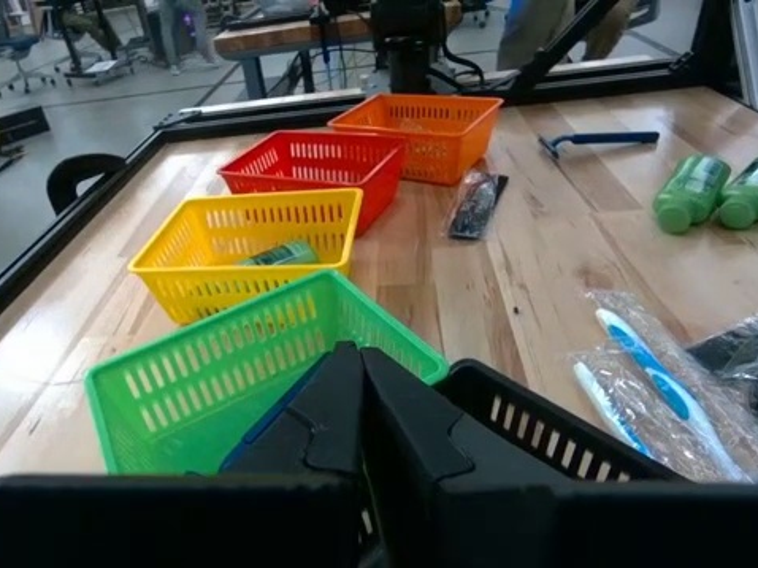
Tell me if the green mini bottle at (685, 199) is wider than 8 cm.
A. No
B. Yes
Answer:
A
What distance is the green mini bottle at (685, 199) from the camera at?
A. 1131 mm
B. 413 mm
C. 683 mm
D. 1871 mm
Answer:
B
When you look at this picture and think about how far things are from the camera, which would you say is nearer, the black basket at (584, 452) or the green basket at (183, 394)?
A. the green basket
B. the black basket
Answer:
B
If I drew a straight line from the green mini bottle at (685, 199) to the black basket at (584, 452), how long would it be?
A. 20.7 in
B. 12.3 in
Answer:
B
